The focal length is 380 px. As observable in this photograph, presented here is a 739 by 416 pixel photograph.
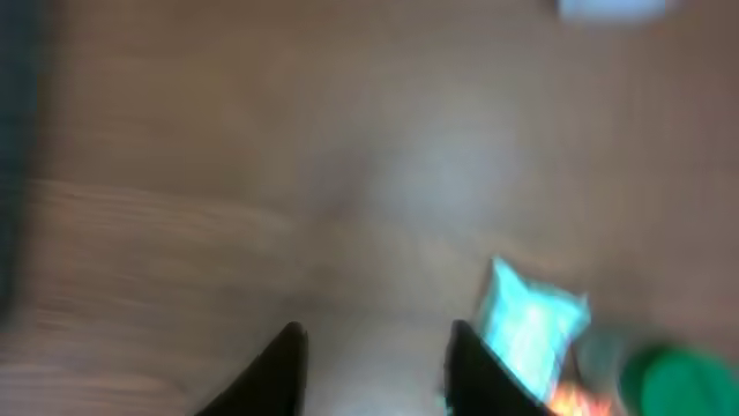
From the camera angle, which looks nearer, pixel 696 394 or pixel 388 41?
pixel 696 394

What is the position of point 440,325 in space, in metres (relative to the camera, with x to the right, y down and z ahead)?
(0.064, 0.106, 0.342)

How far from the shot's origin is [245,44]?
0.353m

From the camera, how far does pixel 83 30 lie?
0.354 metres

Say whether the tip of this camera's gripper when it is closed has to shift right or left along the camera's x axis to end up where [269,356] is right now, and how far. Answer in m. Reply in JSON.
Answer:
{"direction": "left", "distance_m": 0.019}

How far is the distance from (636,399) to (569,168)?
19.2cm

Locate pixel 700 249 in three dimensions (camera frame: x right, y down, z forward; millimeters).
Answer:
(305, 37, 343)

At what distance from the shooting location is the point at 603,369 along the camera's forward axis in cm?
30.7

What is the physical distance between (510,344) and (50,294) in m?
0.419

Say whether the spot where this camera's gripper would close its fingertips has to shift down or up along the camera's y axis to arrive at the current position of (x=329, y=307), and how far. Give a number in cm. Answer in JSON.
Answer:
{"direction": "down", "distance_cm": 5.6}

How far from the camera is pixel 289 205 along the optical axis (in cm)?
34.7

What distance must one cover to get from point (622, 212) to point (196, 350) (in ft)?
1.356

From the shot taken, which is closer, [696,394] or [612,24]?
[696,394]

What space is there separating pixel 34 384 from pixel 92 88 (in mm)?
278

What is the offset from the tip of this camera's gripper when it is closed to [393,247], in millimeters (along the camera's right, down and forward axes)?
(22, 2, 250)

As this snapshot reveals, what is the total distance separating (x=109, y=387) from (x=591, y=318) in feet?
1.466

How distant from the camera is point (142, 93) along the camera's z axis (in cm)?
35.1

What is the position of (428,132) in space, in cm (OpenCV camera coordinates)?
(5.4, -7.1, 34.9)

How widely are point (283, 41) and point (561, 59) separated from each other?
264mm

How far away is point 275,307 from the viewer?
343 millimetres

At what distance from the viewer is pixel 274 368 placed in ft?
0.226

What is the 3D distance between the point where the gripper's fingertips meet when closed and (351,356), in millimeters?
266

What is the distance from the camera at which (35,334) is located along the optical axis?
34.2 centimetres

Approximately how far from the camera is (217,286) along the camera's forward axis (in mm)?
344
